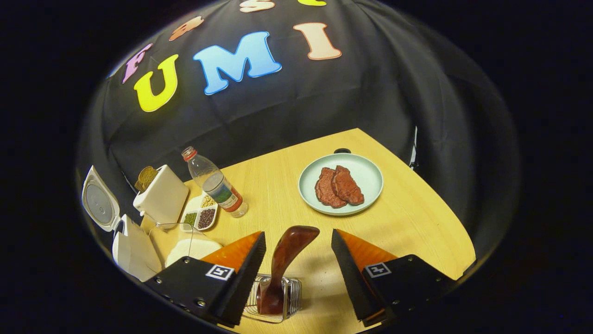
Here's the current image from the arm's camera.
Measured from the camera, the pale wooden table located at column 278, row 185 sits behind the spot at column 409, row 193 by 14.0 centimetres.
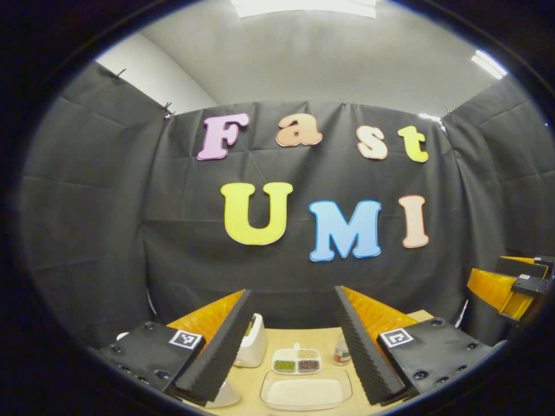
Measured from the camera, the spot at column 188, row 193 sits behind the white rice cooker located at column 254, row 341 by 47.8 centimetres.
